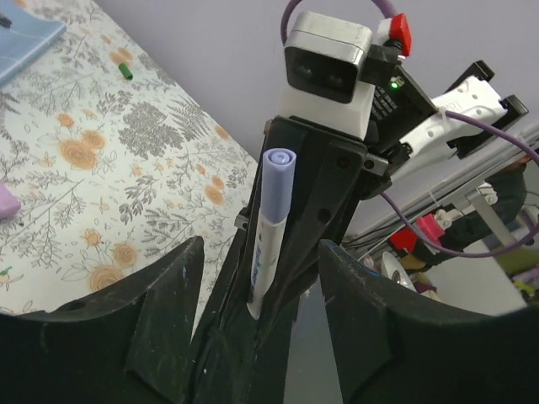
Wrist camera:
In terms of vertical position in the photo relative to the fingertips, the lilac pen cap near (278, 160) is further up.
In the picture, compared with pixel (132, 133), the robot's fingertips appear lower.
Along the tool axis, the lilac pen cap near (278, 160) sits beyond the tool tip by 9 mm.
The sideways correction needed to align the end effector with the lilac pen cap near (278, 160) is 7 mm right.
